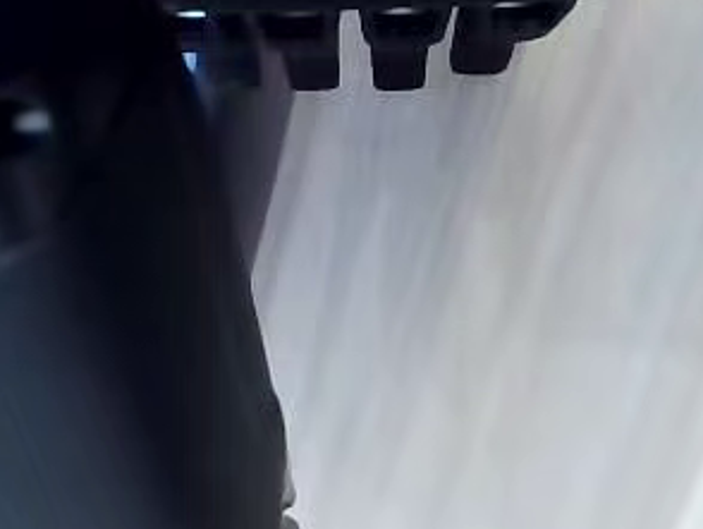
Less than 10 cm from the camera: is that where the spot at [536, 192] is? No
So how far away from us is the spot at [185, 144] in this picture? [cm] Answer in a sentence. Measured from the camera, the spot at [185, 144] is 6.3 cm away.
What's the distance between the spot at [185, 144] and the spot at [178, 393]? [cm] Answer in a sentence. The spot at [185, 144] and the spot at [178, 393] sit about 2.2 cm from each other.
depth from camera for the spot at [118, 235]
[cm] Answer in a sentence. The spot at [118, 235] has a depth from the camera of 5.5 cm.
Which has the lower depth value, the spot at [443, 281] or the spot at [175, 312]? Answer in a sentence. Measured from the camera, the closer of the spot at [443, 281] and the spot at [175, 312] is the spot at [175, 312].
